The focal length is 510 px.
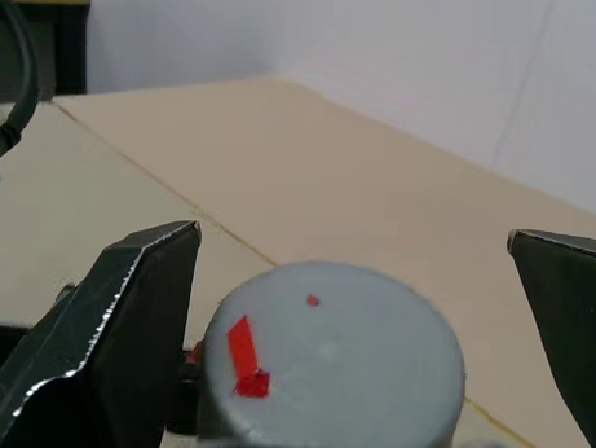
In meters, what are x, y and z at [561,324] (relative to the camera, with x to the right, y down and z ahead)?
(0.043, 0.017, 0.083)

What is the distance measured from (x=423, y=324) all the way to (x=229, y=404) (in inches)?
1.41

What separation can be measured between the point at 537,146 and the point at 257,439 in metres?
0.614

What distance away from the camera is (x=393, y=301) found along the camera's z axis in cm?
9.4

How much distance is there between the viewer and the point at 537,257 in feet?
0.297

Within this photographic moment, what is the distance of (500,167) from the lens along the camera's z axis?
2.088 feet

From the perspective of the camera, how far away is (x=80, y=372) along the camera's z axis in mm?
59

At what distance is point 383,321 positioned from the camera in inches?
3.57

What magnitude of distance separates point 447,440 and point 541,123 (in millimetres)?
593

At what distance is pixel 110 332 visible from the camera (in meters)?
0.063

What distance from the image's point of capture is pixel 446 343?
9.1 cm

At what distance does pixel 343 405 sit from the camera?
8.0cm

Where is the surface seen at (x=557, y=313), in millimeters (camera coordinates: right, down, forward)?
(43, 15, 84)

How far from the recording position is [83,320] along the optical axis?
6.4 cm

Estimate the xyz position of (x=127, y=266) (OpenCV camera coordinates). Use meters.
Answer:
(-0.024, 0.006, 0.073)

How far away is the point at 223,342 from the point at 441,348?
3.8 centimetres
